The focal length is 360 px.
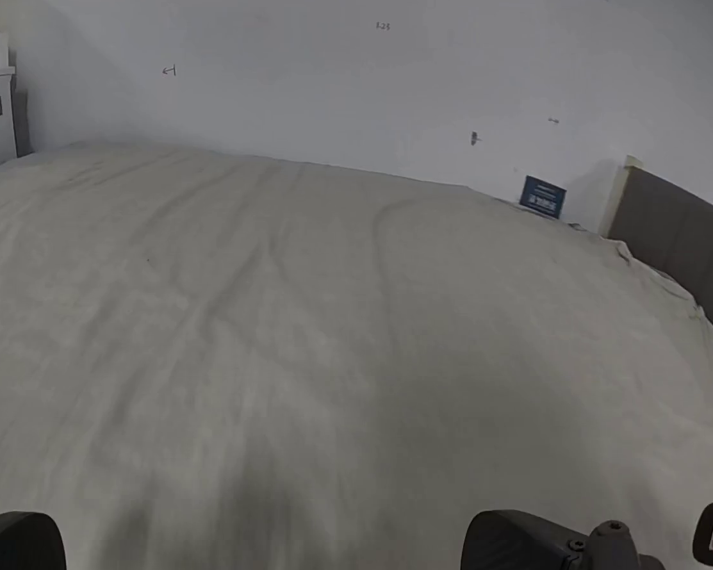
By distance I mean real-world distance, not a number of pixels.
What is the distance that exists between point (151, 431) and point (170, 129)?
114.6cm

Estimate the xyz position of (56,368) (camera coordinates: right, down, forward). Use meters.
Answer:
(-0.212, 0.055, 0.192)

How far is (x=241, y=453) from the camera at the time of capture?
188 millimetres

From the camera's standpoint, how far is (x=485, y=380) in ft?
1.005

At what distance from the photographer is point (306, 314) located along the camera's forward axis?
321 millimetres

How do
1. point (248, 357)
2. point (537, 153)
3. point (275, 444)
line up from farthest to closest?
point (537, 153)
point (248, 357)
point (275, 444)

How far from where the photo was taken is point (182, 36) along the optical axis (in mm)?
894

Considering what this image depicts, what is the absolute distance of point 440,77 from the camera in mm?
1019

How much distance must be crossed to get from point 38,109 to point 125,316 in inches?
53.53

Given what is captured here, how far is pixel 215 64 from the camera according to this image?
3.123 ft

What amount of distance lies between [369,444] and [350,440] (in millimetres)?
13

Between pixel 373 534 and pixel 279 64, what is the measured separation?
1.165 m

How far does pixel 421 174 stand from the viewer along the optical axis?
3.795 feet

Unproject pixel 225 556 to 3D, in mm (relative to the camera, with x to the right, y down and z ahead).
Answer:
(-57, 131, 134)

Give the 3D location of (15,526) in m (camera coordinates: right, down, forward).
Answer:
(-0.069, 0.050, 0.039)

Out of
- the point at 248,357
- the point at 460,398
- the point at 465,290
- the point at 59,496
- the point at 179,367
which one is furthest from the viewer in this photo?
the point at 465,290

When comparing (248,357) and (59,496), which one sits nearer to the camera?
(59,496)

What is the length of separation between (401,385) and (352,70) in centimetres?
102.5

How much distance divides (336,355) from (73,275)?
0.904 feet

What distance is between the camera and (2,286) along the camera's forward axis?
0.245 m

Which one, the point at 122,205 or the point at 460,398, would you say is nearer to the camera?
the point at 460,398

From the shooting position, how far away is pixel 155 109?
990 mm

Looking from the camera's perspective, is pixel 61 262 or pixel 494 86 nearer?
pixel 61 262
